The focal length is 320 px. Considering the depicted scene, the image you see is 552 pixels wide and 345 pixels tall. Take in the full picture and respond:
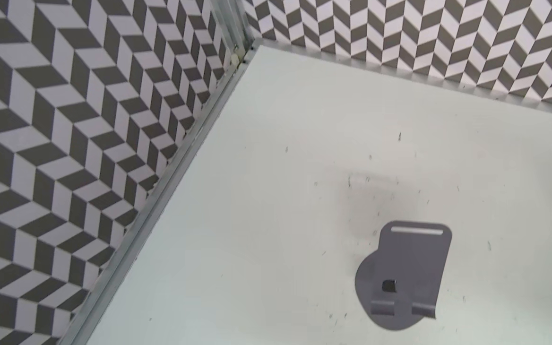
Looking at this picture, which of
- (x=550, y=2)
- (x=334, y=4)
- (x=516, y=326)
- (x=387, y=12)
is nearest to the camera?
(x=516, y=326)

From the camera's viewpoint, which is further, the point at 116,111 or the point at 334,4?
the point at 334,4

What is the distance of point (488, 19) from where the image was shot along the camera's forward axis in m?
0.368

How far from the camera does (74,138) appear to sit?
1.265ft

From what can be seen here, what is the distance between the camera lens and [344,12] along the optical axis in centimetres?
46.5

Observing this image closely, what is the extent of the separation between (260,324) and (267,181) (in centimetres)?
15.8

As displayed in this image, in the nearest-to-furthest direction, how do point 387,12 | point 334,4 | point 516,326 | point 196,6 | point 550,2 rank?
point 516,326
point 550,2
point 387,12
point 334,4
point 196,6

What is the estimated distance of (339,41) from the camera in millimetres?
506

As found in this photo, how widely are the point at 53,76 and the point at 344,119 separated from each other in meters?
0.296

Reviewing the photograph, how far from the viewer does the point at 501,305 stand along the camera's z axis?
273 millimetres

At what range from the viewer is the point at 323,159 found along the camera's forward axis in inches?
16.22

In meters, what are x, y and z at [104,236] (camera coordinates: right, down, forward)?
(-0.191, 0.075, 0.438)

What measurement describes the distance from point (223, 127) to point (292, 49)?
0.183 m

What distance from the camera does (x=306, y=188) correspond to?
1.295 ft

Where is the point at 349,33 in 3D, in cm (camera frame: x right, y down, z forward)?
(11.5, -19.5, 48.6)

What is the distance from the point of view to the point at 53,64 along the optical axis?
0.354 metres

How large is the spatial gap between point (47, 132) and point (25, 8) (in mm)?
93

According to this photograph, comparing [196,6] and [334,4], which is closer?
[334,4]

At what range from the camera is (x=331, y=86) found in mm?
473

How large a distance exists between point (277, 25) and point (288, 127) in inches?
7.28

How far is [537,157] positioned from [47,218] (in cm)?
55.3

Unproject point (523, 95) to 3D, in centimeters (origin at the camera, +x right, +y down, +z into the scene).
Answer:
(36.6, -11.3, 40.9)
